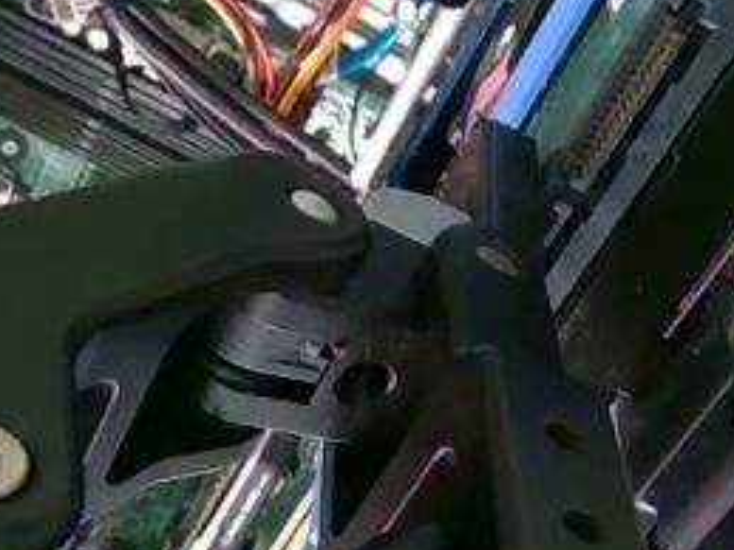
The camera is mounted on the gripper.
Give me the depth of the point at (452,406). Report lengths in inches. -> 3.8 inches
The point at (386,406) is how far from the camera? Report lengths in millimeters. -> 112 millimeters
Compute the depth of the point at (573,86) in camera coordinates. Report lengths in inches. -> 5.6 inches
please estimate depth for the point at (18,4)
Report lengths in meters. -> 0.371 meters
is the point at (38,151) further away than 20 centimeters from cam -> Yes
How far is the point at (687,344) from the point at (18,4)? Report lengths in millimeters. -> 295 millimeters
